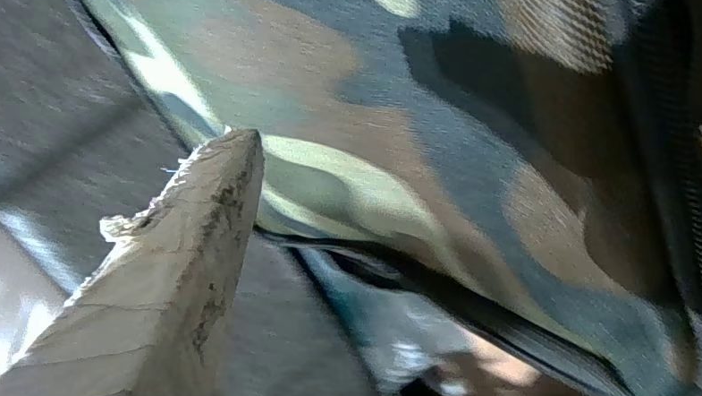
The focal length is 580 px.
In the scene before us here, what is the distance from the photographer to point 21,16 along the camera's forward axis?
1.936 feet

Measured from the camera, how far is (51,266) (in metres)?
0.65

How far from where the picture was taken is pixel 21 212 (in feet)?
2.07

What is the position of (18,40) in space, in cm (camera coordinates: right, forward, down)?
(-31.4, 59.0, -15.0)

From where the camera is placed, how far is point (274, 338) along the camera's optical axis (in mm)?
721

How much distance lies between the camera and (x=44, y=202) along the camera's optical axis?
63.9 centimetres

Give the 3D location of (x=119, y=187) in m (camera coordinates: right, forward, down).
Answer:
(-0.250, 0.668, -0.011)

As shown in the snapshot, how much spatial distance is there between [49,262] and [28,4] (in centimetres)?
25.9

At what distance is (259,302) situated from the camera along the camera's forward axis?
0.71 meters

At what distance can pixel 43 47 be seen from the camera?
0.60 m

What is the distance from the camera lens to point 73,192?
25.58 inches

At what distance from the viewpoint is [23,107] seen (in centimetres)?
59.5

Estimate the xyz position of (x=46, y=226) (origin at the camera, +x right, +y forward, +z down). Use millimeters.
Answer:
(-312, 641, 29)
